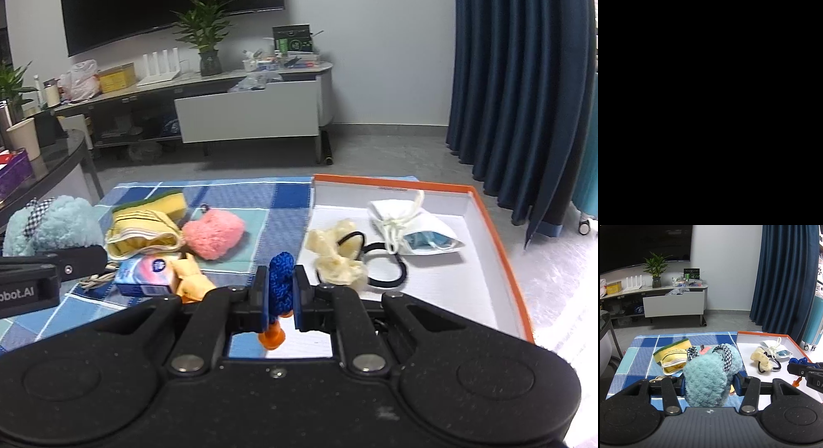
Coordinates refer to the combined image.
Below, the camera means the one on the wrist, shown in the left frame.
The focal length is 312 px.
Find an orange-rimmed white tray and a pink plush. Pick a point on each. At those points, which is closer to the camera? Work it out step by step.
Orange-rimmed white tray: pixel (460, 285), depth ≈ 29.0 cm
Pink plush: pixel (214, 234), depth ≈ 35.1 cm
Comparison: 29.0 < 35.1
Closer to the camera: orange-rimmed white tray
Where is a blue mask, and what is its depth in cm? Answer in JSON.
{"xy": [414, 232], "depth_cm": 31.6}
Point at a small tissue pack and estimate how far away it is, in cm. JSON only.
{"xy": [145, 273], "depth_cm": 32.0}
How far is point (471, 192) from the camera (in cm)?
36.8
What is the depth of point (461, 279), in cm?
29.6
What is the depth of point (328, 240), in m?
0.29
